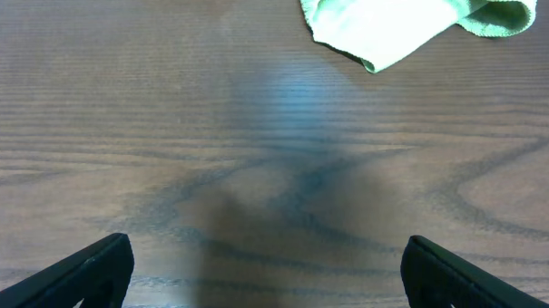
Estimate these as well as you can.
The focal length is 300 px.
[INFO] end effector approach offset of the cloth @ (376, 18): 0.22 m
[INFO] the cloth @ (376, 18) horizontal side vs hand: Right
